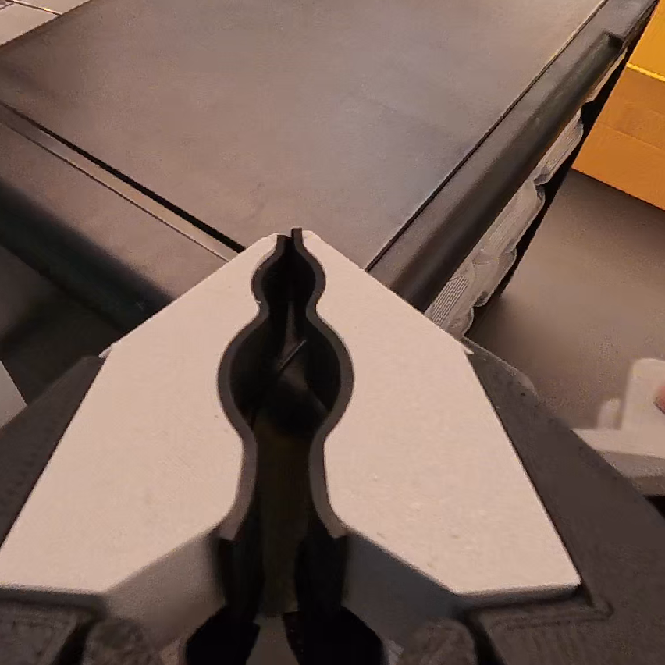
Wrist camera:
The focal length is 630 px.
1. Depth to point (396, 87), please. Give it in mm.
approx. 200 millimeters
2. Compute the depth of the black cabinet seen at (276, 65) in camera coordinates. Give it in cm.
approx. 20.0 centimeters
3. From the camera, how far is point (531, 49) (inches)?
approx. 8.7 inches
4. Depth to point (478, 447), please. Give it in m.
approx. 0.082 meters
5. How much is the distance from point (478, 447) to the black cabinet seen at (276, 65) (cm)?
approx. 16.0 centimeters
